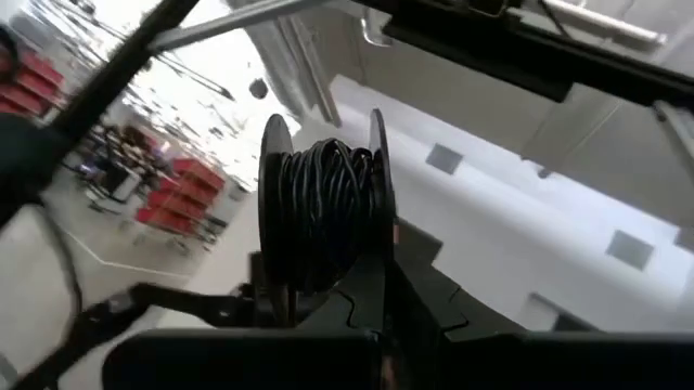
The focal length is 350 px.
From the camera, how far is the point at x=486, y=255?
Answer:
3.13 m
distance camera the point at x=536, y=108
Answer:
2.71 m
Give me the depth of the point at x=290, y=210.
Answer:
0.11 m
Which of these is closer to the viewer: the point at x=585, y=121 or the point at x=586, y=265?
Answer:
The point at x=585, y=121
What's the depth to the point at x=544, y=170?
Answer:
3.26 m
